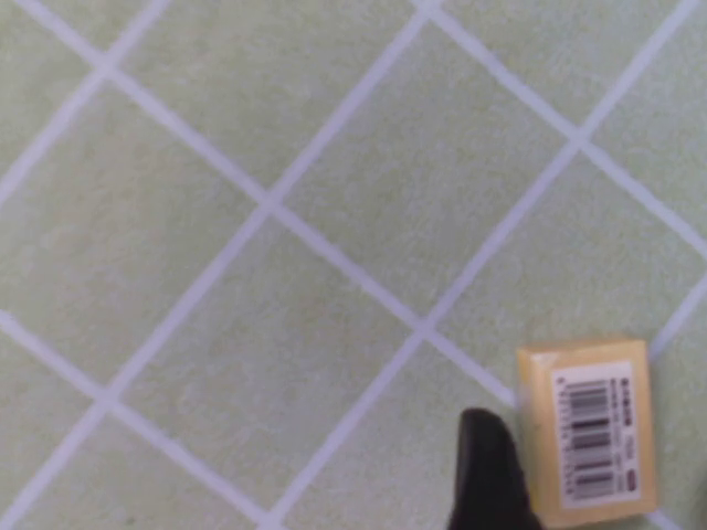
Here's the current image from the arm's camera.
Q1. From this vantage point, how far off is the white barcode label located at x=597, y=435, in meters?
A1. 0.129 meters from the camera.

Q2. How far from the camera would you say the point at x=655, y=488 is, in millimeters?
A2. That's 130 millimeters.

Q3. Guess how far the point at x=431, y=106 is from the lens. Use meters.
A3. 0.136 meters, roughly.

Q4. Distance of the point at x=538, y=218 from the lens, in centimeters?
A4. The point at x=538, y=218 sits about 13.9 centimeters away.

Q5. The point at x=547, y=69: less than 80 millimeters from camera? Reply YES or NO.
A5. NO

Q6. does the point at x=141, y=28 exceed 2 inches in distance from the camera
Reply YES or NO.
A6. YES

